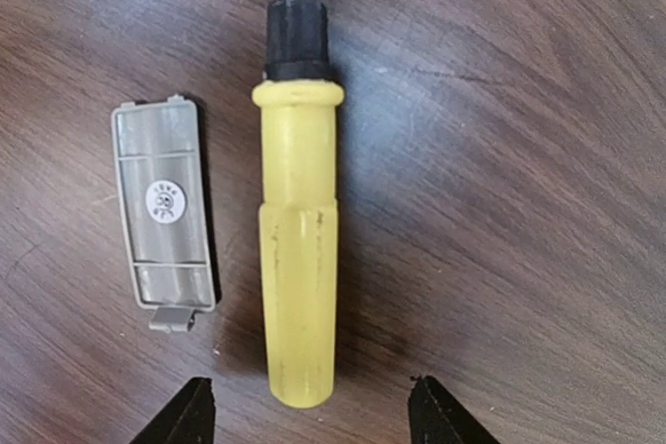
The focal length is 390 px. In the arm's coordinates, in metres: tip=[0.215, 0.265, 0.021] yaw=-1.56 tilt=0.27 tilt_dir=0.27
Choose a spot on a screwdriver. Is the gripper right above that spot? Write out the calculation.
Screwdriver: at (298, 96)
Spot straight below the gripper: (311, 399)
Gap right in the picture ≈ 0.000 m
Gap up in the picture ≈ 0.074 m
Picture right, in the arm's axes = (cos(yaw), sin(yaw)) = (cos(-1.56), sin(-1.56)) = (0.011, -1.000)
Picture up, in the arm's axes = (-sin(yaw), cos(yaw)) = (1.000, 0.011)
Move = gap right × picture right + gap up × picture up = 0.000 × (0.011, -1.000) + 0.074 × (1.000, 0.011) = (0.074, 0.001) m
Target = tip + move = (0.215, 0.265) + (0.074, 0.001) = (0.289, 0.266) m
Length of the move = √(0.074² + 0.001²) = 0.074 m
Lined up (within 0.02 m)? 0.074 ≥ 0.02, so no
